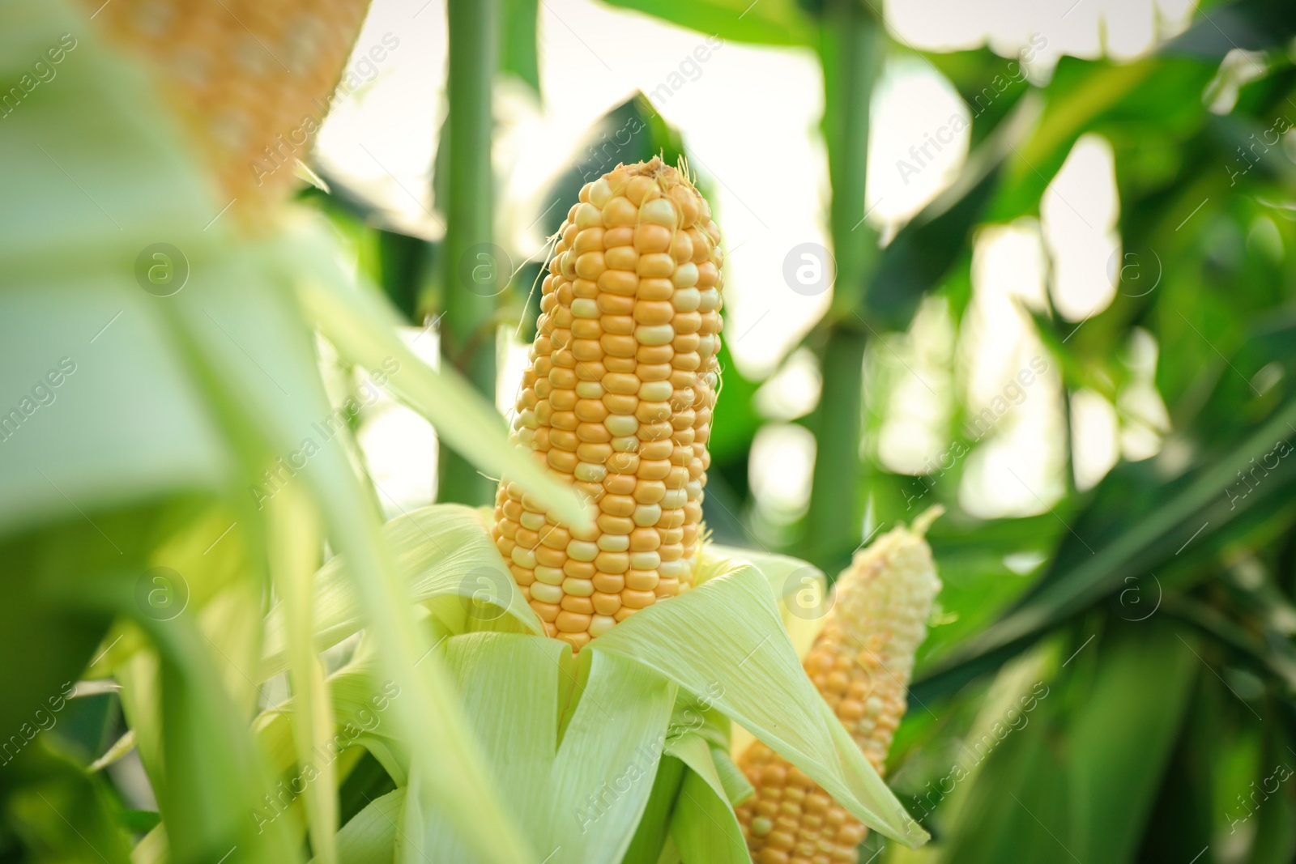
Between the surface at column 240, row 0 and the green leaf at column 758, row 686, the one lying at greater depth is the green leaf at column 758, row 686.
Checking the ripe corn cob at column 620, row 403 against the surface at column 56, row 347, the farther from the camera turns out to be the ripe corn cob at column 620, row 403.
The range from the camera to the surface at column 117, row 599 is 20.7 centimeters.
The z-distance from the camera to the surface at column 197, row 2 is 19.7 centimeters.
